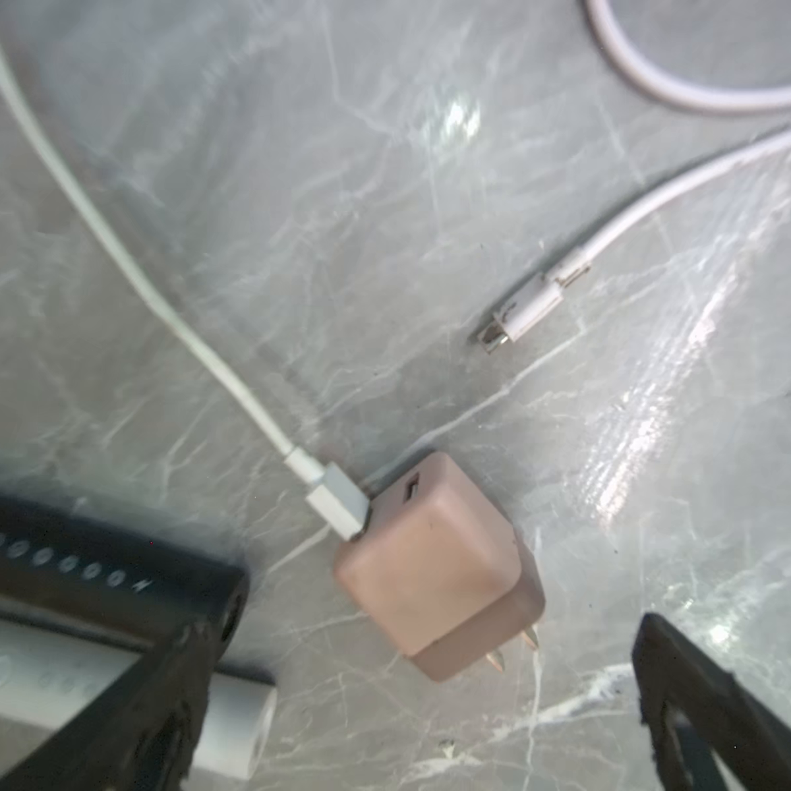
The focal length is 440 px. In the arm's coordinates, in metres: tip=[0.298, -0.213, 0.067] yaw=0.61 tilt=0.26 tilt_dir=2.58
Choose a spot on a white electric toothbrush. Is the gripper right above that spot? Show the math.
White electric toothbrush: at (45, 674)
Spot straight below the gripper: (434, 578)
Offset right in the picture ≈ -0.129 m
Offset up in the picture ≈ -0.049 m
Picture right, in the arm's axes = (cos(yaw), sin(yaw)) = (cos(0.61), sin(0.61)) = (0.820, 0.573)
Picture up, in the arm's axes = (-sin(yaw), cos(yaw)) = (-0.573, 0.820)
Move = offset right × picture right + offset up × picture up = -0.129 × (0.820, 0.573) + (-0.049) × (-0.573, 0.820) = (-0.078, -0.114) m
Target = tip + move = (0.298, -0.213) + (-0.078, -0.114) = (0.220, -0.327) m
Length of the move = √((-0.078)² + (-0.114)²) = 0.138 m
Lined up (within 0.02 m)? 0.138 ≥ 0.02, so no
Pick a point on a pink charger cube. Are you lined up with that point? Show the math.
Pink charger cube: at (436, 569)
Spot straight below the gripper: (434, 578)
Offset right in the picture ≈ 0.000 m
Offset up in the picture ≈ 0.002 m
Picture right, in the arm's axes = (cos(yaw), sin(yaw)) = (cos(0.61), sin(0.61)) = (0.820, 0.573)
Picture up, in the arm's axes = (-sin(yaw), cos(yaw)) = (-0.573, 0.820)
Move = offset right × picture right + offset up × picture up = 0.000 × (0.820, 0.573) + 0.002 × (-0.573, 0.820) = (-0.001, 0.002) m
Target = tip + move = (0.298, -0.213) + (-0.001, 0.002) = (0.297, -0.211) m
Length of the move = √((-0.001)² + 0.002²) = 0.002 m
Lined up (within 0.02 m)? 0.002 < 0.02, so yes
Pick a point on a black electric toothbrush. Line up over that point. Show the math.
Black electric toothbrush: at (32, 548)
Spot straight below the gripper: (434, 578)
Offset right in the picture ≈ -0.126 m
Offset up in the picture ≈ -0.005 m (measured parallel to the ground, though from here the point appears above the landing spot)
Picture right, in the arm's axes = (cos(yaw), sin(yaw)) = (cos(0.61), sin(0.61)) = (0.820, 0.573)
Picture up, in the arm's axes = (-sin(yaw), cos(yaw)) = (-0.573, 0.820)
Move = offset right × picture right + offset up × picture up = -0.126 × (0.820, 0.573) + (-0.005) × (-0.573, 0.820) = (-0.100, -0.076) m
Target = tip + move = (0.298, -0.213) + (-0.100, -0.076) = (0.198, -0.289) m
Length of the move = √((-0.100)² + (-0.076)²) = 0.126 m
Lined up before the move (within 0.02 m)? 0.126 ≥ 0.02, so no
